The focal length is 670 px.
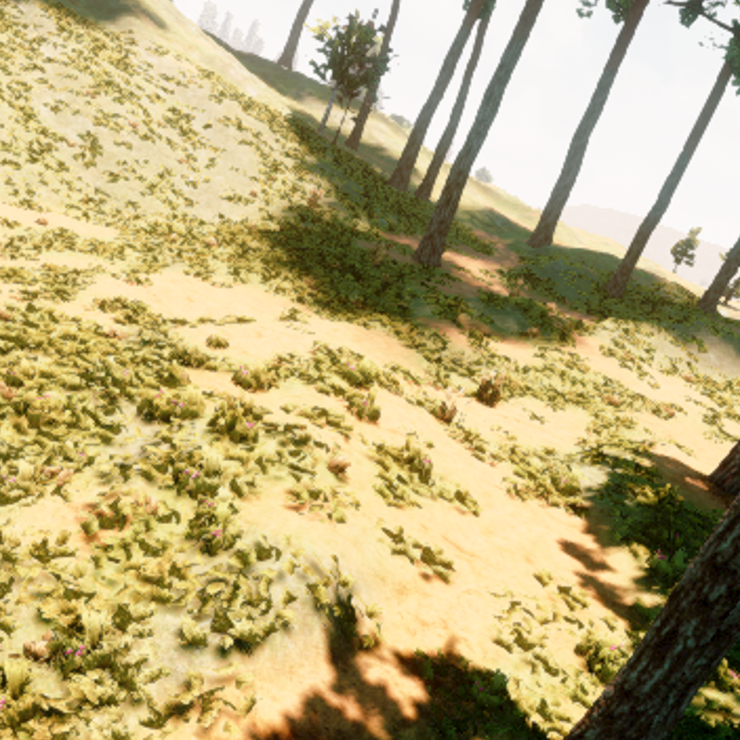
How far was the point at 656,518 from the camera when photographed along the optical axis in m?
12.0

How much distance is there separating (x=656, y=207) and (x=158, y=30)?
26.5 m

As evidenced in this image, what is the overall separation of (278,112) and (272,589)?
3446cm

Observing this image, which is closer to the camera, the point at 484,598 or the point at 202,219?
the point at 484,598

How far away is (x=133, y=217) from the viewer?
2440cm

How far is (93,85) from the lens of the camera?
27899 mm

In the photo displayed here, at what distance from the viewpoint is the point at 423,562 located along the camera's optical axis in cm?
897

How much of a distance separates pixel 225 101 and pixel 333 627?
29.9 metres

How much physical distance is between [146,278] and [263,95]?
24.7m

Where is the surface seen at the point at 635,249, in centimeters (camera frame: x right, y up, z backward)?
(1158, 502, -3166)

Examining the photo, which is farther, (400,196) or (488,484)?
(400,196)

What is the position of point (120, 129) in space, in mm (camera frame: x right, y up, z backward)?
(-9563, 8939, -26993)

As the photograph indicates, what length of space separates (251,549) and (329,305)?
13.5m

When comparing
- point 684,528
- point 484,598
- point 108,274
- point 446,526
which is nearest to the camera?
point 484,598

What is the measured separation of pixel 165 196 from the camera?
26.2 metres

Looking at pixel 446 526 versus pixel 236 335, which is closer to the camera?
pixel 446 526

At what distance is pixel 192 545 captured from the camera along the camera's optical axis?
7470mm

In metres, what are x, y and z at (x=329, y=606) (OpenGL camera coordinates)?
(-0.45, -2.60, -7.05)

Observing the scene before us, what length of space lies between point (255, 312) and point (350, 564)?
35.5ft

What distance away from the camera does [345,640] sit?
6.99 metres

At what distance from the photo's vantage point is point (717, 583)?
212 inches

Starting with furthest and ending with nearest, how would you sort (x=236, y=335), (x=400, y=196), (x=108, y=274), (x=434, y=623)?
(x=400, y=196) → (x=108, y=274) → (x=236, y=335) → (x=434, y=623)

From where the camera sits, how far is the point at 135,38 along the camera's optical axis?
34.4 meters
